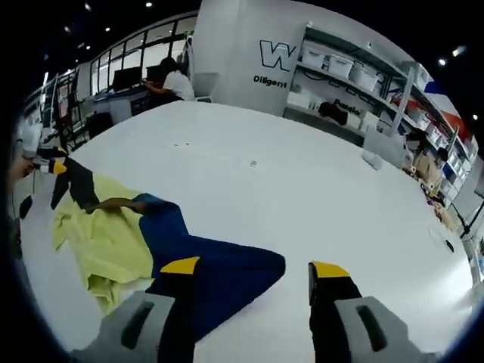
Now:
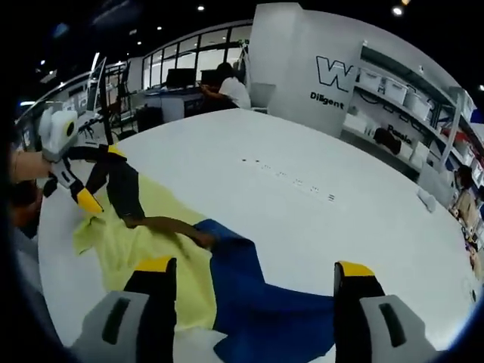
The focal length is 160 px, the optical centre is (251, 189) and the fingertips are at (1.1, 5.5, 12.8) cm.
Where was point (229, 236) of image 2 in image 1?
[157, 201]
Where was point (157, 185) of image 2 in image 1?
[108, 178]
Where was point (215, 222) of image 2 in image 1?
[150, 195]
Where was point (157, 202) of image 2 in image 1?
[107, 189]
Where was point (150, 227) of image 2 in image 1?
[104, 209]
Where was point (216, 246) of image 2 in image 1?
[147, 210]
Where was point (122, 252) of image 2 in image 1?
[86, 234]
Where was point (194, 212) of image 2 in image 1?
[135, 191]
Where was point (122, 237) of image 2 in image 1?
[84, 222]
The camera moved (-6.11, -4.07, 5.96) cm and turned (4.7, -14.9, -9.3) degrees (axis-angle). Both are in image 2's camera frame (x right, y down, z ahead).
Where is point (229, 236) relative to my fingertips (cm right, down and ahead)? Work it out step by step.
In image 1: (157, 201)
Lens distortion: too large to triangulate
Depth ≈ 19.7 cm
Right of the camera ≈ -2.8 cm
Down from the camera ≈ 6.0 cm
Offset = (right, down, depth) - fingertips = (-2.8, 6.0, 19.7) - (1.1, 5.5, 12.8) = (-3.9, 0.5, 6.9) cm
Between the fingers? no
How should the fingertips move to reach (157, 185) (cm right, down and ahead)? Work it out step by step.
In image 1: (108, 178)
Lens distortion: too large to triangulate
Depth ≈ 27.2 cm
Right of the camera ≈ -18.2 cm
Down from the camera ≈ -0.8 cm
Offset = (right, down, depth) - fingertips = (-18.2, -0.8, 27.2) - (1.1, 5.5, 12.8) = (-19.3, -6.3, 14.4) cm
Between the fingers? no
